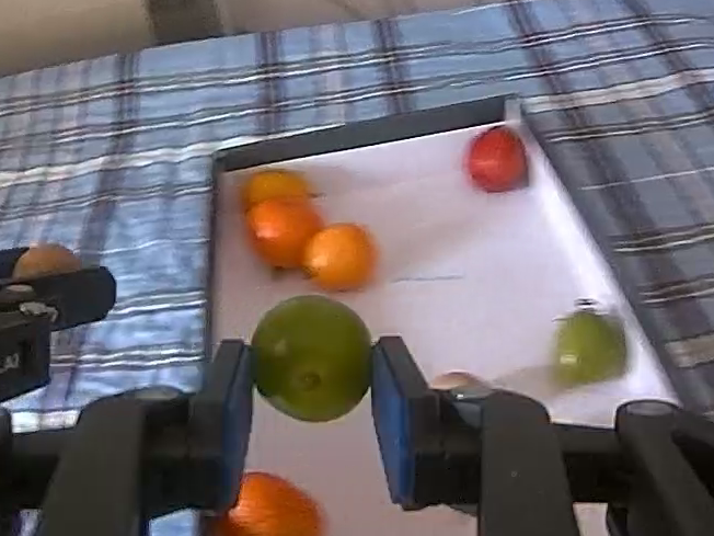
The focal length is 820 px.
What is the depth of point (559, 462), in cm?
7.7
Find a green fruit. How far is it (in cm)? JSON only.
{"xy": [588, 348], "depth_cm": 30.4}
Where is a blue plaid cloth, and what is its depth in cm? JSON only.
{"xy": [31, 167], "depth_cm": 54.9}
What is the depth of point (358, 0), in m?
0.75
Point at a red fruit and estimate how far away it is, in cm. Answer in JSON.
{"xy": [496, 158], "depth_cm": 42.1}
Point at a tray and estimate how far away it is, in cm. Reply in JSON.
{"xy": [425, 208], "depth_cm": 42.9}
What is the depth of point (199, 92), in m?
0.58
